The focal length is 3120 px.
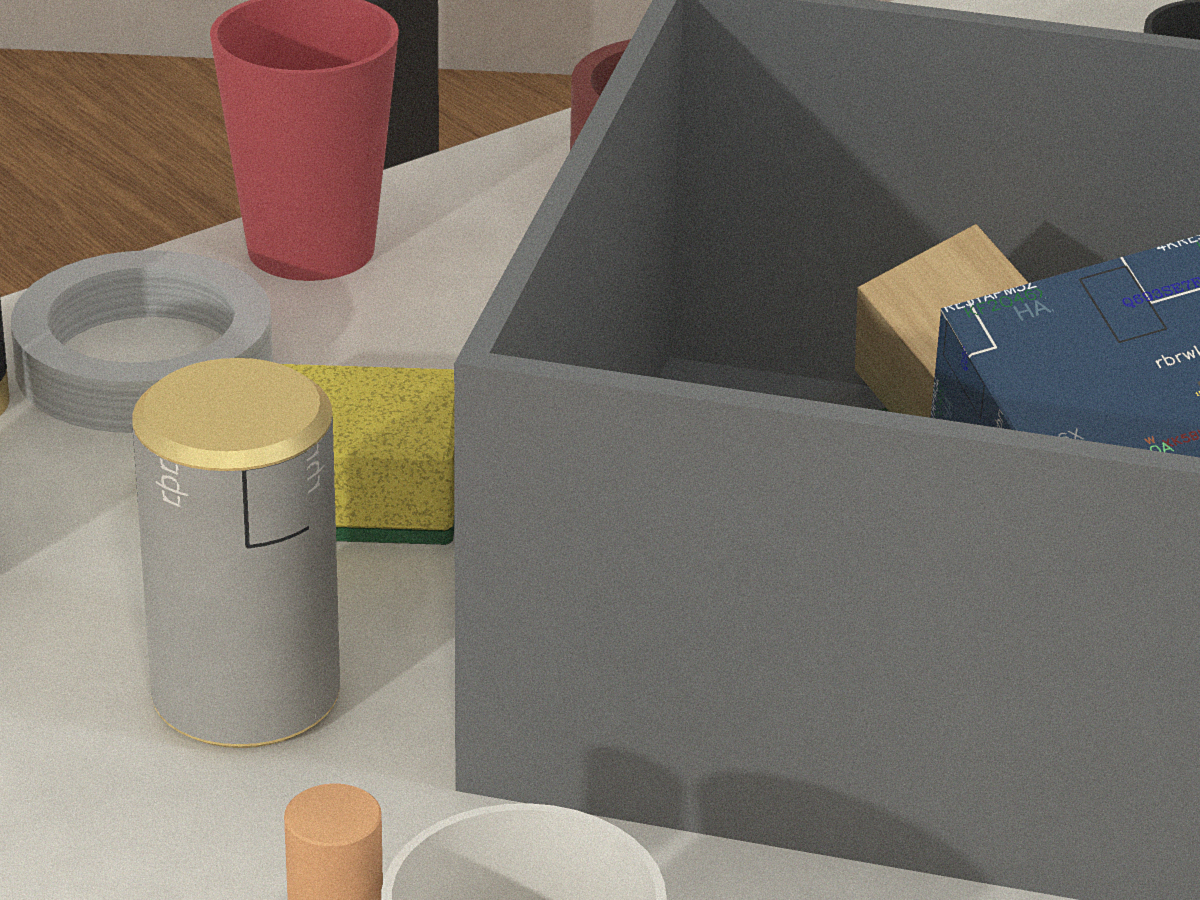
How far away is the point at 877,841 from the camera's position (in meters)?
1.026

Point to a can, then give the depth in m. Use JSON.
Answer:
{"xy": [238, 550], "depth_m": 1.025}

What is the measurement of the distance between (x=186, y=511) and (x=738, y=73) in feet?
1.049

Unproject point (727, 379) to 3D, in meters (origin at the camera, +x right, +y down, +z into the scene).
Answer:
(0.052, -0.029, 1.279)

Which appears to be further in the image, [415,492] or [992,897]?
[415,492]

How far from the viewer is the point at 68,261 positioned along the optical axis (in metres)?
3.232

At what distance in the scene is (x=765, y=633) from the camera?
992mm

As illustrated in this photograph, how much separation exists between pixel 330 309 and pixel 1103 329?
41.1 centimetres

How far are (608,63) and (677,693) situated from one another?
488mm

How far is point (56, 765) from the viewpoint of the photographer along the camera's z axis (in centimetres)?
106.5

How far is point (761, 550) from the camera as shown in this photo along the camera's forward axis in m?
0.975

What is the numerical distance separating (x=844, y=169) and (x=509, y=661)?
30.0 cm

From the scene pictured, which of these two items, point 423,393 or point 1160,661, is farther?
point 423,393

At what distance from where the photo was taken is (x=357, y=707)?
109.5cm

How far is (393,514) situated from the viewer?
3.845 feet

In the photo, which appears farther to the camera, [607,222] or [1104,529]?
[607,222]

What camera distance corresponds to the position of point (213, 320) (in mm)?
1305

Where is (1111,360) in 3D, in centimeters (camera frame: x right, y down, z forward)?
(16.7, -2.9, 101.6)
